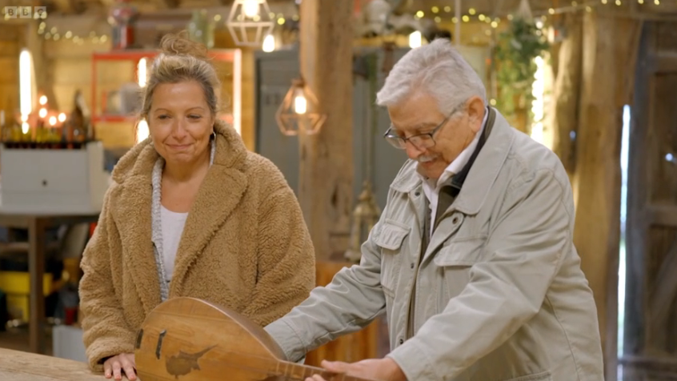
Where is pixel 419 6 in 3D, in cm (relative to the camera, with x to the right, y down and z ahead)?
(51, -114, 599)

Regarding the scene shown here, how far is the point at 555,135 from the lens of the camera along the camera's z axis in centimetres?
518

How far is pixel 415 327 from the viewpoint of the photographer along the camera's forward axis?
1991 millimetres

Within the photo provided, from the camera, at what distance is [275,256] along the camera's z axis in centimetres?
238

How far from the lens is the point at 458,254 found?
187 cm

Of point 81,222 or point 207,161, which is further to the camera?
point 81,222

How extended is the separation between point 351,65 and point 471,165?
3299mm

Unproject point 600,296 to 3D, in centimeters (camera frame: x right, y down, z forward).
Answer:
(139, 56, 511)

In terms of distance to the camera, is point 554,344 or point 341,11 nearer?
point 554,344

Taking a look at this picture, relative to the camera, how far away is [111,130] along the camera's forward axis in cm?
801

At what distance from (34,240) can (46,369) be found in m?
3.03

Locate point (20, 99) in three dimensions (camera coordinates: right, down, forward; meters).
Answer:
(-2.73, -0.78, 8.27)

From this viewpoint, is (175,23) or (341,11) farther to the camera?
(175,23)

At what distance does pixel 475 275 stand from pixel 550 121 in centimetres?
356

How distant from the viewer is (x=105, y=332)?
235 centimetres

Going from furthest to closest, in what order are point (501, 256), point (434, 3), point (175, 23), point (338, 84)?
point (175, 23) > point (434, 3) > point (338, 84) > point (501, 256)

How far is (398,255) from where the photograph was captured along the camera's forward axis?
80.8 inches

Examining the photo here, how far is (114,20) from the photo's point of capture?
24.1 ft

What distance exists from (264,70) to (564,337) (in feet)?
15.8

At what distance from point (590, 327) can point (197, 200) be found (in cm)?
101

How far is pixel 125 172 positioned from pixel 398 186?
79cm

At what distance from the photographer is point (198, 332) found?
197cm

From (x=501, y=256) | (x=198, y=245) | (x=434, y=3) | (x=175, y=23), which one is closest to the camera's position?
(x=501, y=256)
